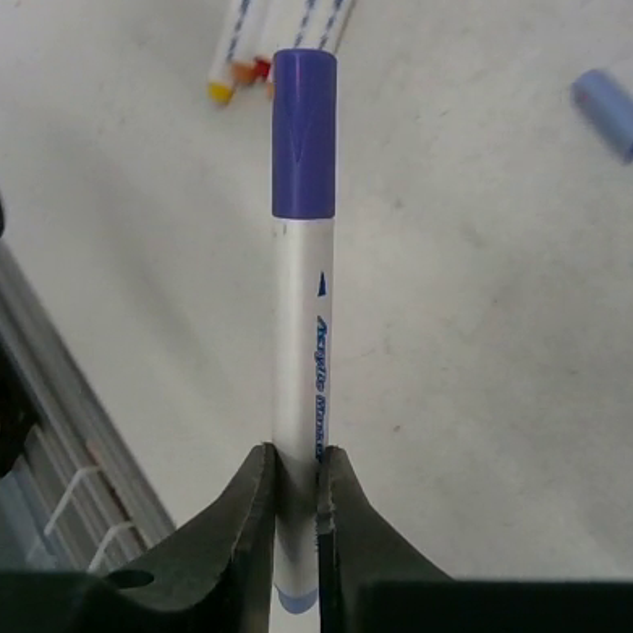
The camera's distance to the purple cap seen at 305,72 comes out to 11.4 centimetres.
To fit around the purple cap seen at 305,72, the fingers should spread 1.2 centimetres.
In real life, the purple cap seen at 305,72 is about 3.0 centimetres long.
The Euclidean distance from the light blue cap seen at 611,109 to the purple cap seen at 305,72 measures 12.9 centimetres.
